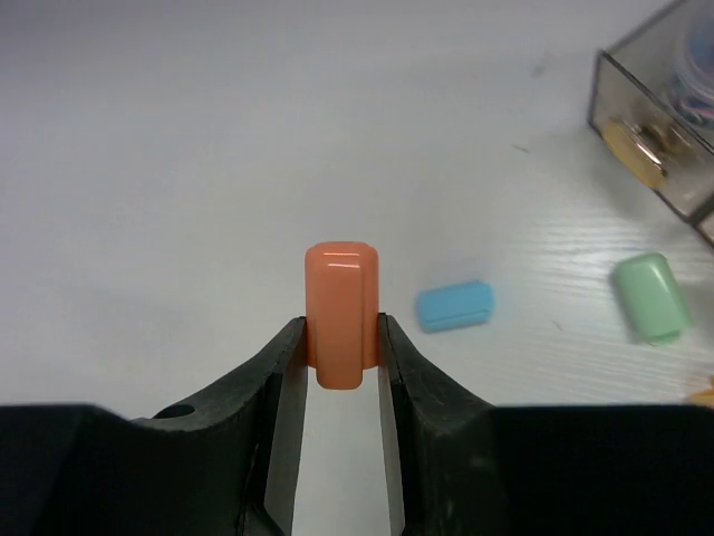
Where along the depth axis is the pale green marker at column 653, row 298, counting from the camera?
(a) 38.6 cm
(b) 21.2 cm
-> (b) 21.2 cm
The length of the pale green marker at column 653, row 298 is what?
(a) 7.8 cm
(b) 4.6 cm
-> (b) 4.6 cm
